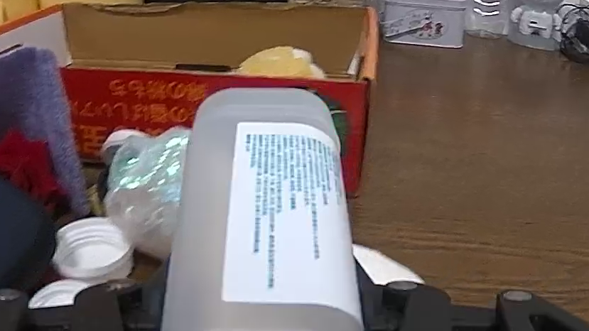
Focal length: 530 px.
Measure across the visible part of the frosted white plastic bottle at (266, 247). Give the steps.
True size: about 3.5 cm
Endpoints: (173, 247), (351, 247)
Size in pixels = 351 - 173 = 178 px
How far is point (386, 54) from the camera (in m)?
0.601
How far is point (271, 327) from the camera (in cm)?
8.4
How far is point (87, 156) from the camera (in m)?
0.331
